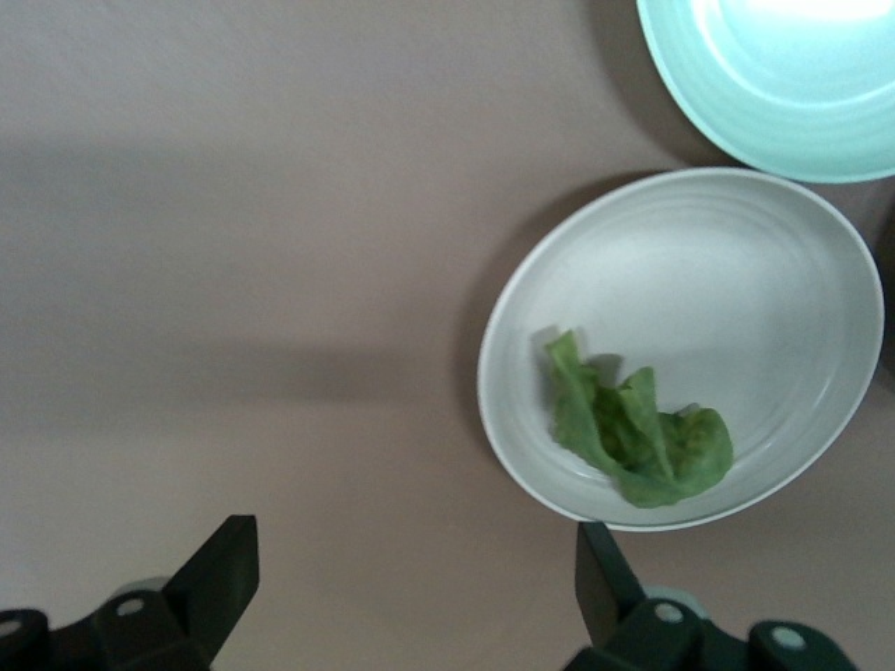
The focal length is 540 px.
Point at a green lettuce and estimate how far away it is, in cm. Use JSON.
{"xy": [663, 457], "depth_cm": 26.0}
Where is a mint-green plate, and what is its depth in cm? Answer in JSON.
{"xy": [785, 83], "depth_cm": 23.0}
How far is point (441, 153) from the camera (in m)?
0.246
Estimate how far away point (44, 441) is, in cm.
30.1
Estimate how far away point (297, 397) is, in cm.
29.5
